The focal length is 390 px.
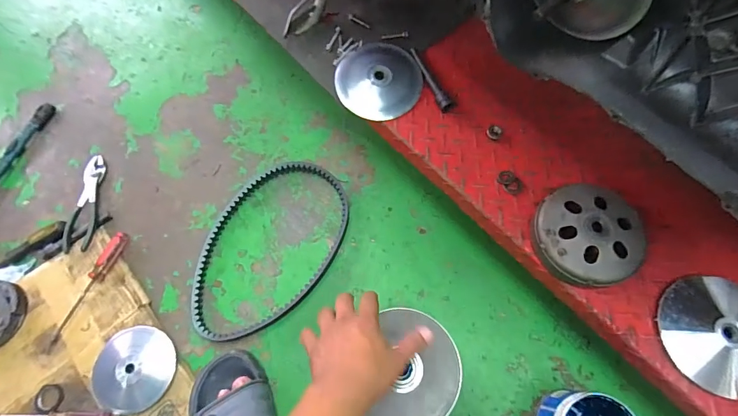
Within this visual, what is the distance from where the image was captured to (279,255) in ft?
2.200

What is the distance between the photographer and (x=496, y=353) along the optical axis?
0.595m

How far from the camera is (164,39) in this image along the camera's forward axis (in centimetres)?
84.4

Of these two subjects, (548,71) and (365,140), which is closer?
(548,71)

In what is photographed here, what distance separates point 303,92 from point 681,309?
698 mm

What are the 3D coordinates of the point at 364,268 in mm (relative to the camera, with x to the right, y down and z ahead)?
(-8, 102, 657)

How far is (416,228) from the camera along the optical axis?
2.212ft

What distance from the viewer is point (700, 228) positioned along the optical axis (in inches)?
20.26

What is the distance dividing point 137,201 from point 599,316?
0.755 meters

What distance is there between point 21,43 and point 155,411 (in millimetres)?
828

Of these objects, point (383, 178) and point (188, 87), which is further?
point (188, 87)

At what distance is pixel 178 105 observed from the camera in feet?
2.561

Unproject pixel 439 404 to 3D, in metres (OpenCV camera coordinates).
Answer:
(0.090, 0.252, 0.500)

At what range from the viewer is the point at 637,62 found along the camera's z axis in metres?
0.416

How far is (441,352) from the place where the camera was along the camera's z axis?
0.524 m

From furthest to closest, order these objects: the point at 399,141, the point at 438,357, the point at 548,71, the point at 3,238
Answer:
1. the point at 3,238
2. the point at 399,141
3. the point at 438,357
4. the point at 548,71

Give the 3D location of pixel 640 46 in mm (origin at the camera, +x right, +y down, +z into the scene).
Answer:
(287, -170, 411)

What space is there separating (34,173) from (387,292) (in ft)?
2.301

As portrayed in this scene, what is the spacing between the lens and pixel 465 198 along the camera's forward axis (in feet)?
1.791

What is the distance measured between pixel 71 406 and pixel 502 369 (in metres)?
0.644

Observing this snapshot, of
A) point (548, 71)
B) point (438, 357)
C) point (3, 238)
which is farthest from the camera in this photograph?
point (3, 238)

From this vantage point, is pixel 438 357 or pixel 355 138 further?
pixel 355 138

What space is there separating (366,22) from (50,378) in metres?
0.746
